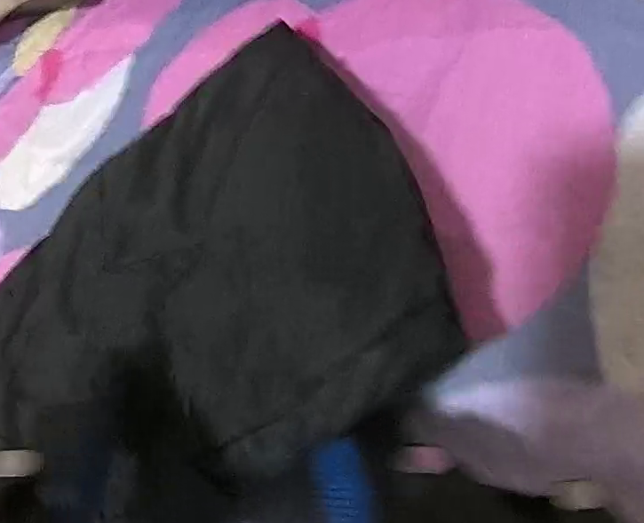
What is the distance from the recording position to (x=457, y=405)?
0.346ft

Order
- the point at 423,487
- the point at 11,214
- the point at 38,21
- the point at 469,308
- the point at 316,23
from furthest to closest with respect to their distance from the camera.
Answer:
the point at 38,21 → the point at 11,214 → the point at 316,23 → the point at 469,308 → the point at 423,487

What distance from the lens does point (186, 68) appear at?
0.694 ft

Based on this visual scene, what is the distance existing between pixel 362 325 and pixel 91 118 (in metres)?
0.194

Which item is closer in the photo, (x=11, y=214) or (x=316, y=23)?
(x=316, y=23)

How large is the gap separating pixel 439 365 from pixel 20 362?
13.1 cm

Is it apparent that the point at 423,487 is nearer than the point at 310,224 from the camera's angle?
Yes

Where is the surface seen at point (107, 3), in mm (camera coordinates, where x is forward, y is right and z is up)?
(310, -137, 171)

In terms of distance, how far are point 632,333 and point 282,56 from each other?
12.6cm

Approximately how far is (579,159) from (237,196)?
0.087m

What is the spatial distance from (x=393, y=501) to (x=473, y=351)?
0.039 m

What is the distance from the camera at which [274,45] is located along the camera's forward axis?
16.5 centimetres

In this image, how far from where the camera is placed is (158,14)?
0.251 meters

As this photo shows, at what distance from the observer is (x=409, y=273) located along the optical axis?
114mm

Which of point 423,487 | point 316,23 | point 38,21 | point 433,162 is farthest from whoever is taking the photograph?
point 38,21

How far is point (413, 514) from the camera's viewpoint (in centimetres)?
7.9

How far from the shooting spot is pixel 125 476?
117 millimetres

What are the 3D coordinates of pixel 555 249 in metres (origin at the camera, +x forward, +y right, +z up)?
(0.109, 0.050, 0.002)

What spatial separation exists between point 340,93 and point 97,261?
3.50 inches

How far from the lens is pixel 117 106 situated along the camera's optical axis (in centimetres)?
23.1

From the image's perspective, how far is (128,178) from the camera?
0.167 metres

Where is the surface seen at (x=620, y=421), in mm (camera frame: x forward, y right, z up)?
(87, 57, -30)

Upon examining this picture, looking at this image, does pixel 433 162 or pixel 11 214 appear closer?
pixel 433 162
